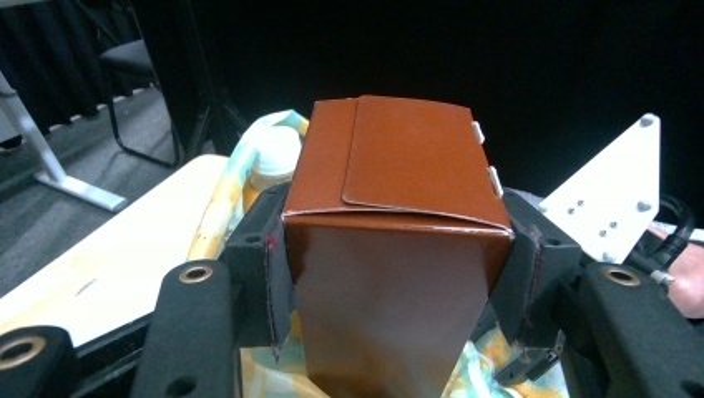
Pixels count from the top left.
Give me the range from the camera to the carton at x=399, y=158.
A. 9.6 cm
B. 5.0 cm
A
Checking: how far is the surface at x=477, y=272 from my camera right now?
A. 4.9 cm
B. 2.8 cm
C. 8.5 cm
C
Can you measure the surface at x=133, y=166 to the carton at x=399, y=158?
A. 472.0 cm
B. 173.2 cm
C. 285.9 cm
B
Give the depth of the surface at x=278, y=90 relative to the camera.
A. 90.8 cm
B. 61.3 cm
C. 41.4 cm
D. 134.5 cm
D
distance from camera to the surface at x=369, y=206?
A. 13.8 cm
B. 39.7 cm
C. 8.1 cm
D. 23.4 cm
C
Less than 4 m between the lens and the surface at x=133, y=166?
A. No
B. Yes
B
